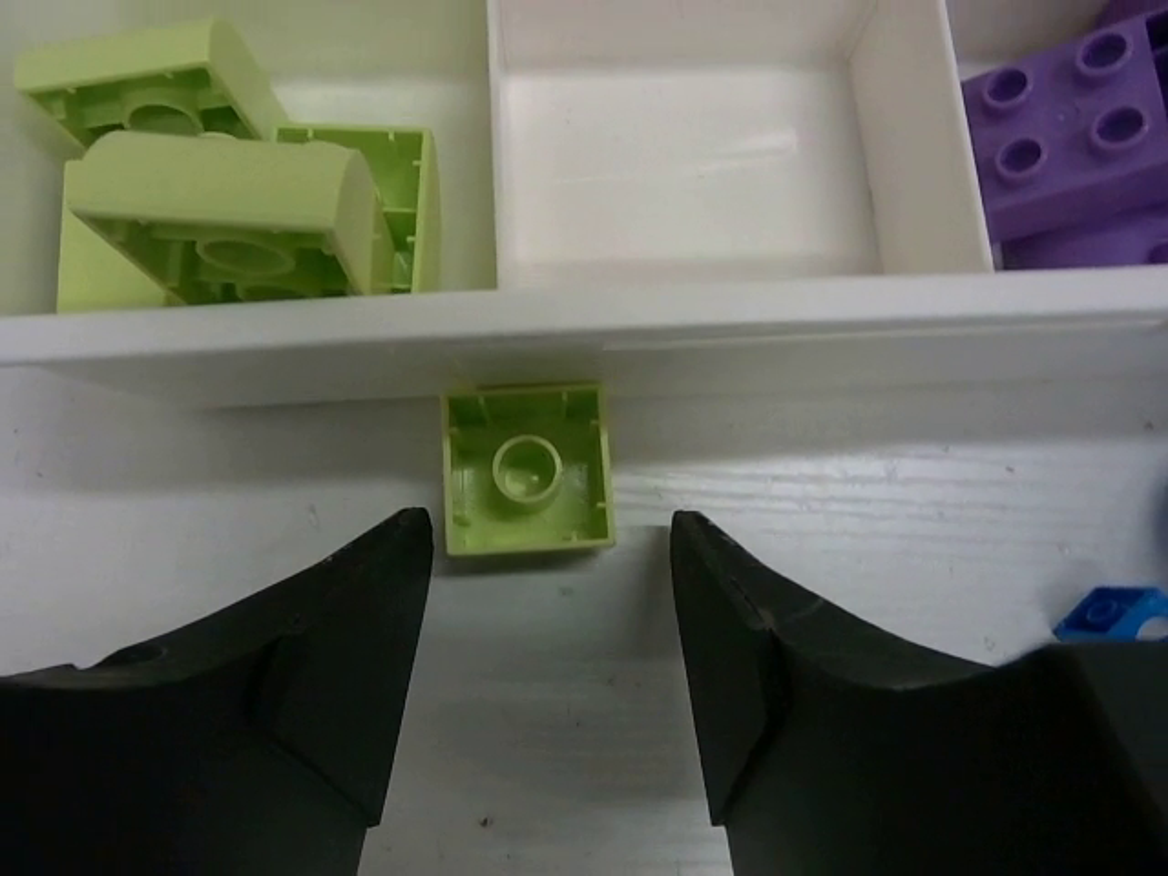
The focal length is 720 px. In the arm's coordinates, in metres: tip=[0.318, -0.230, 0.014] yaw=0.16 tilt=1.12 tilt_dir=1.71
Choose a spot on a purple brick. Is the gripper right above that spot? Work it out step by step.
Purple brick: at (1068, 123)
Going straight down, the gripper lands at: (560, 526)
Error right in the image: about 0.100 m
Error up in the image: about 0.075 m
Image right, in the arm's axes = (cos(yaw), sin(yaw)) = (cos(0.16), sin(0.16)) = (0.987, 0.159)
Image up, in the arm's axes = (-sin(yaw), cos(yaw)) = (-0.159, 0.987)
Move = error right * image right + error up * image up = 0.100 * (0.987, 0.159) + 0.075 * (-0.159, 0.987) = (0.087, 0.090) m
Target = tip + move = (0.318, -0.230) + (0.087, 0.090) = (0.405, -0.140) m
Length of the move = sqrt(0.087^2 + 0.090^2) = 0.125 m
Lined up (within 0.02 m)? 0.125 >= 0.02, so no
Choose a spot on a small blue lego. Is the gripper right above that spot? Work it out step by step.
Small blue lego: at (1114, 612)
Going straight down, the gripper lands at: (560, 526)
Error right in the image: about 0.115 m
Error up in the image: about -0.020 m
Image right, in the arm's axes = (cos(yaw), sin(yaw)) = (cos(0.16), sin(0.16)) = (0.987, 0.159)
Image up, in the arm's axes = (-sin(yaw), cos(yaw)) = (-0.159, 0.987)
Move = error right * image right + error up * image up = 0.115 * (0.987, 0.159) + (-0.020) * (-0.159, 0.987) = (0.117, -0.001) m
Target = tip + move = (0.318, -0.230) + (0.117, -0.001) = (0.435, -0.231) m
Length of the move = sqrt(0.117^2 + (-0.001)^2) = 0.117 m
Lined up (within 0.02 m)? 0.117 >= 0.02, so no
